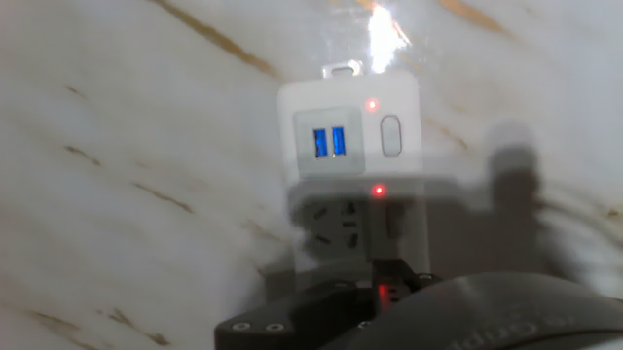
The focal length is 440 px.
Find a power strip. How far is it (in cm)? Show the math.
Pixel: (348, 116)
Endpoints: (287, 185), (420, 171)
Apparent size = √((420 - 287)² + (185 - 171)²) = 134 px
True size ≈ 6.8 cm
Distance from the camera = focal length · true size / apparent size = 440 · 6.8 / 134 = 22.3 cm
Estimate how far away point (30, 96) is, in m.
0.255
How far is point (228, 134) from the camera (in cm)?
25.1
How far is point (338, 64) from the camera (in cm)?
24.2
